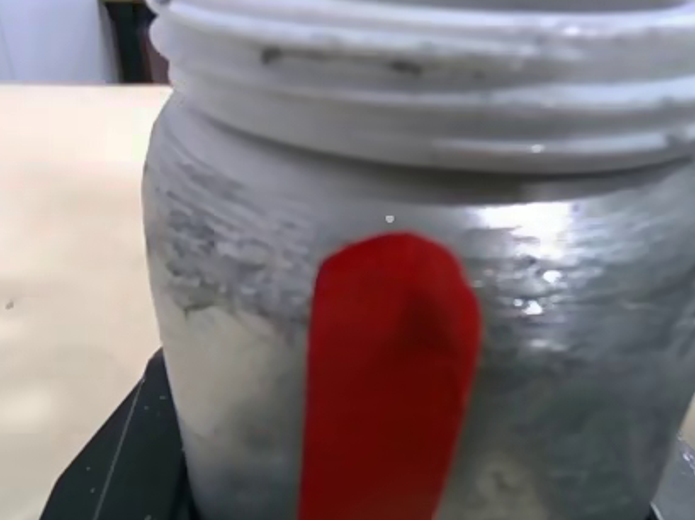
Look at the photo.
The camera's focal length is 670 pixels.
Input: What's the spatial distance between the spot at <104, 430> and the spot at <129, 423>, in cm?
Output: approximately 0.3 centimetres
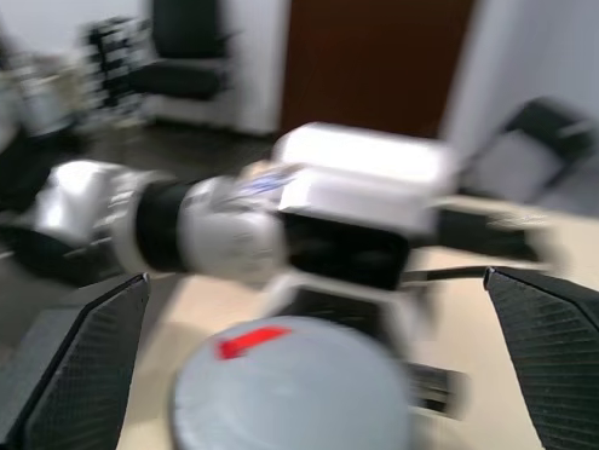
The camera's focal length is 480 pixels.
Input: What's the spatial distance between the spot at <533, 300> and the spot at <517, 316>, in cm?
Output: approximately 0.7 centimetres
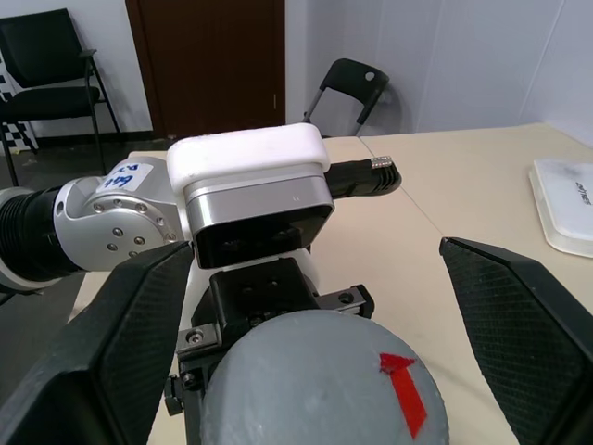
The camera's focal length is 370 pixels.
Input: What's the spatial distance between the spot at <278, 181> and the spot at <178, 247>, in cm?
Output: approximately 3.3 centimetres
